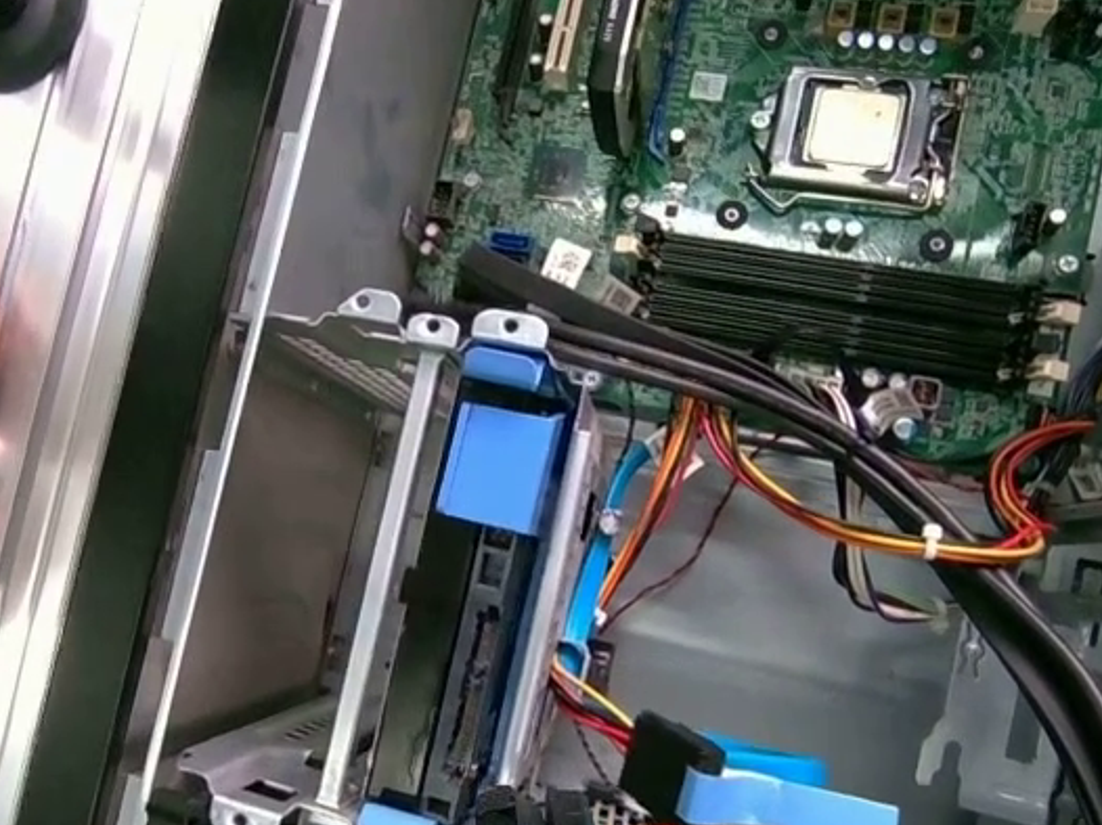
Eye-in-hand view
If I tell someone to run a cable straight from the camera to one object, which needs more cable, the CPU socket or the blue plastic block seen at (x=503, y=451)?

the CPU socket

A tight bounding box around the blue plastic block seen at (x=503, y=451) must grow to also include the CPU socket. Which side edge has to be pushed outward, the right or left one?

right

A scanner reads this picture one horizontal line at a time, beginning with the bottom line. Which of the blue plastic block seen at (x=503, y=451) or the CPU socket does it reach first?

the blue plastic block

A tally swapped the sizes of the two items. Which item, the blue plastic block seen at (x=503, y=451) or the CPU socket, did it record as the large one?

the blue plastic block

If each object's y is its pixel distance from the top edge of the image, which is nearer zero, the blue plastic block seen at (x=503, y=451) or the CPU socket?

the CPU socket

When sorting by increasing size, is it an error if the blue plastic block seen at (x=503, y=451) comes later than the CPU socket?

yes

